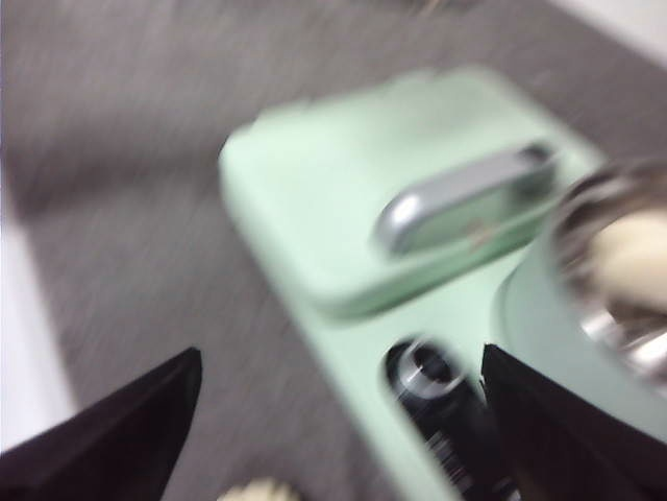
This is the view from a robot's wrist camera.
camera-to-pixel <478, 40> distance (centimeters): 60.8
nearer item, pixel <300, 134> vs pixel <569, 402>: pixel <569, 402>
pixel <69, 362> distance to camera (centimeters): 31.5
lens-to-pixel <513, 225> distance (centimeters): 31.2
